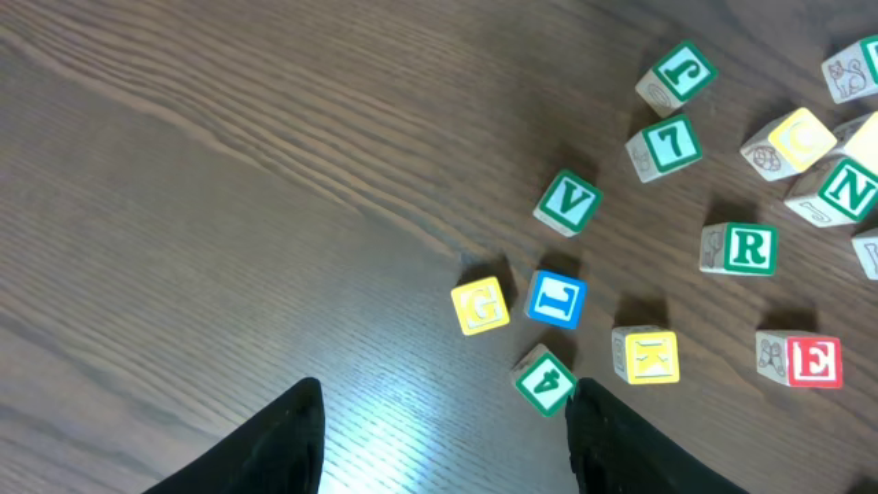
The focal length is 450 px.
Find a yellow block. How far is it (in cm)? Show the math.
Pixel: (476, 297)
Edge pixels: (473, 283), (487, 329)
Span in the image = sqrt((487 - 473)^2 + (329 - 283)^2) = 48 px
Real span: about 3.0 cm
Distance from the camera = focal length * real span / span in the image = 450 * 3.0 / 48 = 28.1 cm
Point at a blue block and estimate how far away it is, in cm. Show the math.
Pixel: (556, 297)
Edge pixels: (530, 292), (581, 306)
Span in the image = sqrt((581 - 530)^2 + (306 - 292)^2) = 53 px
Real span: about 3.2 cm
Distance from the camera = focal length * real span / span in the image = 450 * 3.2 / 53 = 27.2 cm
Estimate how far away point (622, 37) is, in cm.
30.6
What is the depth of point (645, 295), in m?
0.297
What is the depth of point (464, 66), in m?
0.315
